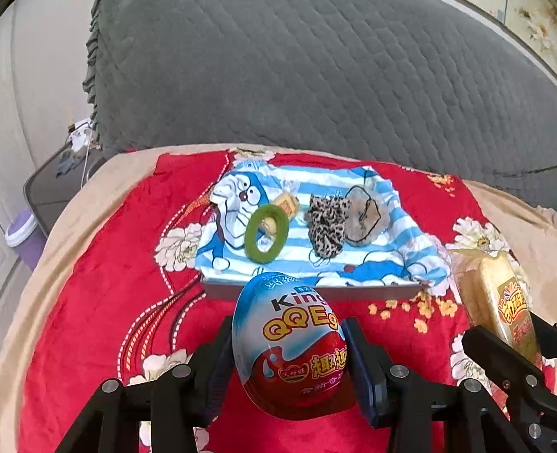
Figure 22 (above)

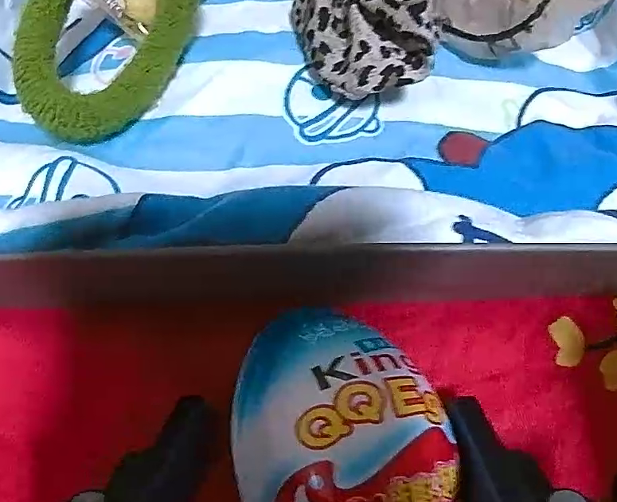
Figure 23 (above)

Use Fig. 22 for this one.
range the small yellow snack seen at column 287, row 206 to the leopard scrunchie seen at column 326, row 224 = 7.4 centimetres
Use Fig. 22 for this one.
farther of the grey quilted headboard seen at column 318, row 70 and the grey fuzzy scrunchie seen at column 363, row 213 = the grey quilted headboard
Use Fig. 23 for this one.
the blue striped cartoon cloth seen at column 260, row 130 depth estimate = 16.0 centimetres
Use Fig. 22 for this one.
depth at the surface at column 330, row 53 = 53.3 centimetres
